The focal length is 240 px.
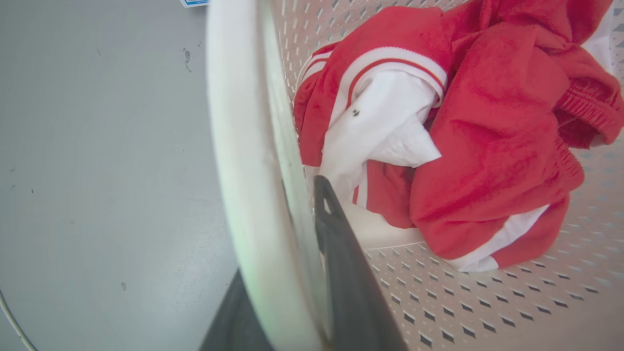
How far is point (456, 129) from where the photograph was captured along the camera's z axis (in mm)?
165
